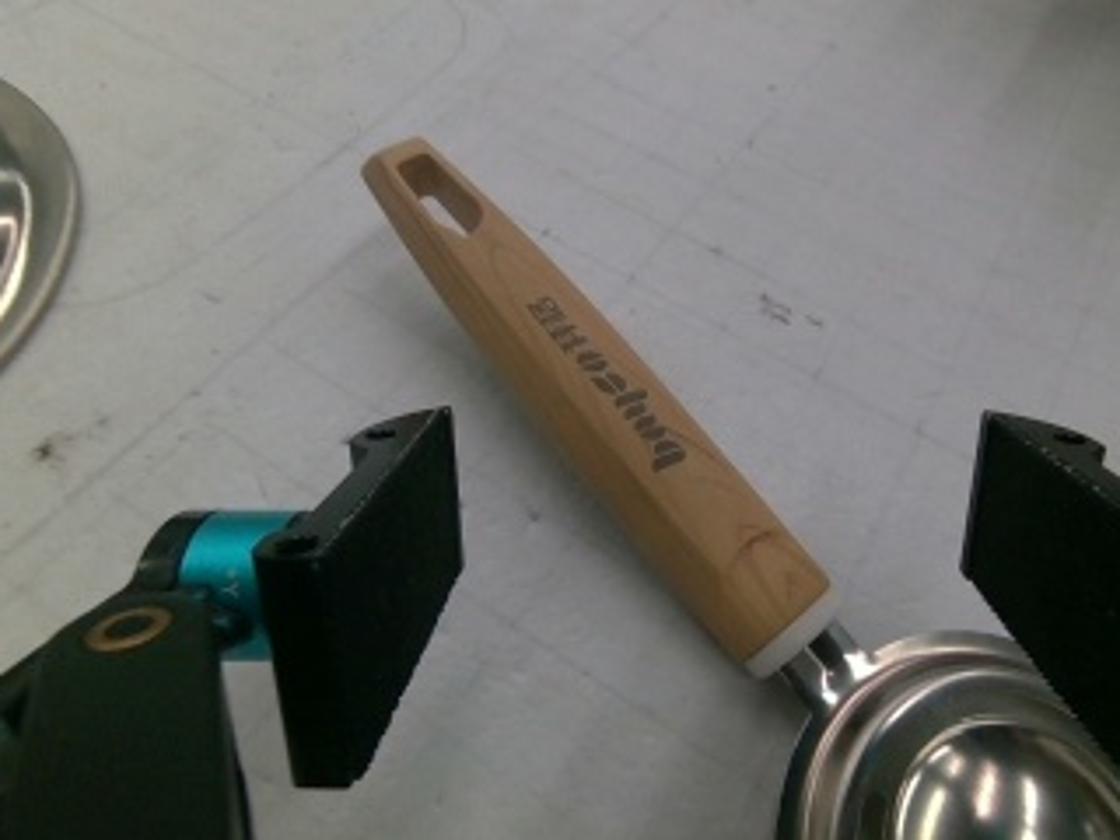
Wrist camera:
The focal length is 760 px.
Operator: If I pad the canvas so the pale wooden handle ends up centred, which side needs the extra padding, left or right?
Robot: right
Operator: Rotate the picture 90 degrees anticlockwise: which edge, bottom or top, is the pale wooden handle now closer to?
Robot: top
